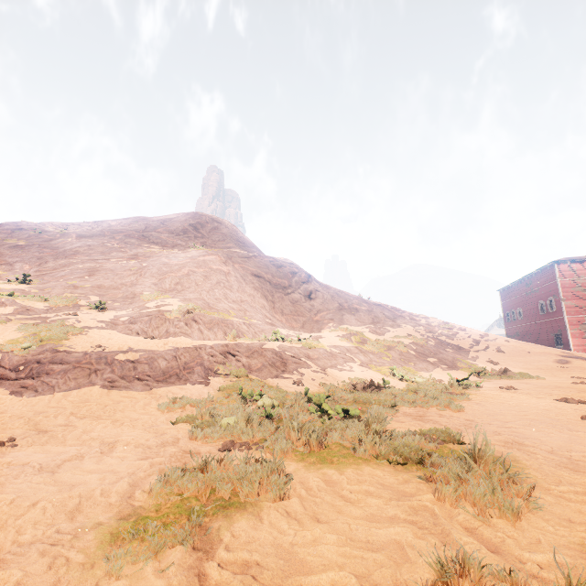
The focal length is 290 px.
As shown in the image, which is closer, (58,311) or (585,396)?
(585,396)

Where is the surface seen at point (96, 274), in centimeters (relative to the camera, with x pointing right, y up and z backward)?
(-1179, 113, -1759)

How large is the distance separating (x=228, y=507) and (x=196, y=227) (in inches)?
1478

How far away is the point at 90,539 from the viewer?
2.13 meters

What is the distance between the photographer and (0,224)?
29.7m

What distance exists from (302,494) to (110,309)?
46.4 ft

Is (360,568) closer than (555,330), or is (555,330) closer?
(360,568)

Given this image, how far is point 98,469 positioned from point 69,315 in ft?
35.4

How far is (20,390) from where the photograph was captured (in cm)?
705

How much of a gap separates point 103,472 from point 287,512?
2.34 meters

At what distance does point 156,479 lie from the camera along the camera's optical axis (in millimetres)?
2953

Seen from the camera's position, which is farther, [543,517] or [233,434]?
[233,434]

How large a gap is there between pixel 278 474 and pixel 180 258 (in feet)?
64.9

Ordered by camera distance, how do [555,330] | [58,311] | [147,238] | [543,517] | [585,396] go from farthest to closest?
[555,330] > [147,238] > [58,311] > [585,396] > [543,517]

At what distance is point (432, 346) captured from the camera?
61.6 feet

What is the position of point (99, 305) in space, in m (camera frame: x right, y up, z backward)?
(-8.87, -0.57, -13.41)

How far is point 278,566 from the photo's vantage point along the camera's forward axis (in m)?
1.84

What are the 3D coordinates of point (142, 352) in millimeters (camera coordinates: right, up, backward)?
(-4755, -1893, -9250)

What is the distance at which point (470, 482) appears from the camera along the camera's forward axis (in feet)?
8.59

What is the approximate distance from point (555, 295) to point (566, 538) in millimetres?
40934

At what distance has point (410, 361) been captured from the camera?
15.9m

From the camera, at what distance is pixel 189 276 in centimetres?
1847

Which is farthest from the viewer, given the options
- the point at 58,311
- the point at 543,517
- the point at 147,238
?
the point at 147,238
